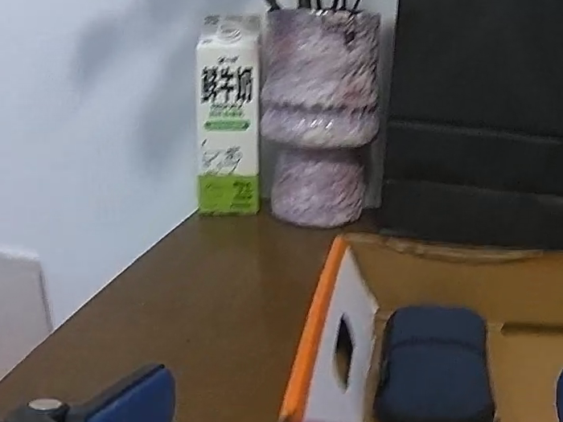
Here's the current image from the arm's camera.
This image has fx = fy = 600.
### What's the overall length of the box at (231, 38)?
237 mm

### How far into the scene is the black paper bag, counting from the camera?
603 mm

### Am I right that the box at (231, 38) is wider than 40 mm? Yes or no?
Yes

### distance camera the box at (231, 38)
666 mm

